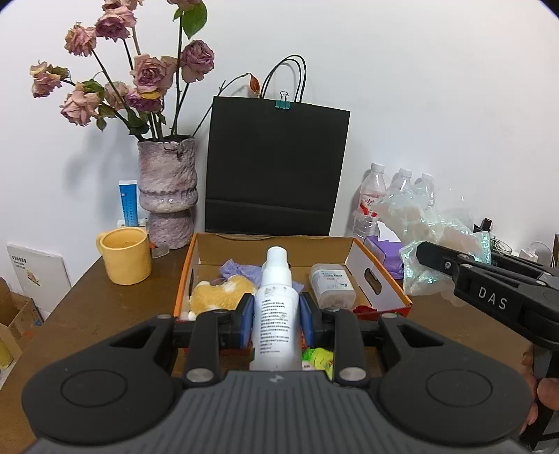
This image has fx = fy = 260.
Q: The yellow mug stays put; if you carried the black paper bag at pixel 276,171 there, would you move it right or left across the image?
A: left
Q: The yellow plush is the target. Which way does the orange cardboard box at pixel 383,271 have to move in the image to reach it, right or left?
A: left
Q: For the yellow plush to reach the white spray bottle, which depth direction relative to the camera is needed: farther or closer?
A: closer
